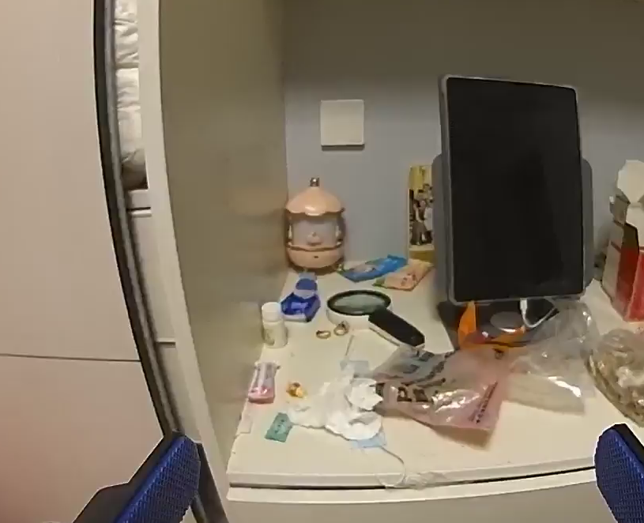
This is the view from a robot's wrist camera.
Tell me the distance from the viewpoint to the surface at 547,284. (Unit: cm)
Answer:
Roughly 64.9cm.
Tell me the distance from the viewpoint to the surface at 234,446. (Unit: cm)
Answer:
Roughly 50.7cm.
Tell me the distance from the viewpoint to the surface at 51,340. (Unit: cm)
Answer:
Roughly 48.1cm.
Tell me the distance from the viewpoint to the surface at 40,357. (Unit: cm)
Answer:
Roughly 49.2cm.
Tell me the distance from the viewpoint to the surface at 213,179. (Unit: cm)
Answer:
Roughly 48.6cm.
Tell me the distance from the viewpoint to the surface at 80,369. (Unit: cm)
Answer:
Roughly 49.0cm.
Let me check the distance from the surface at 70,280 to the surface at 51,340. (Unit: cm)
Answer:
Roughly 8.6cm.
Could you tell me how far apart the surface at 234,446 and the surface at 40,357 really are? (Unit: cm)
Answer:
Roughly 25.2cm.
